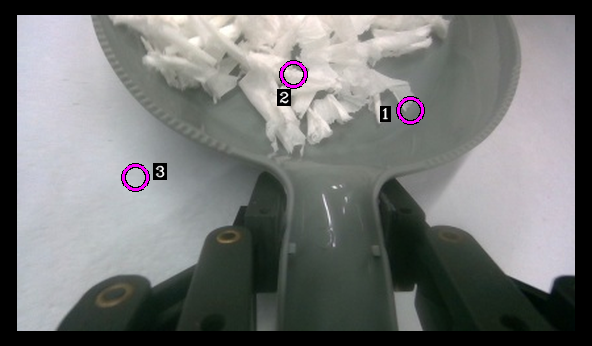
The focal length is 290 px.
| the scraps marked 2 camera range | 11.3 centimeters |
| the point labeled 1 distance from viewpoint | 12.5 centimeters |
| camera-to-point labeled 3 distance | 11.2 centimeters |
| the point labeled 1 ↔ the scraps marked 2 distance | 5.4 centimeters |
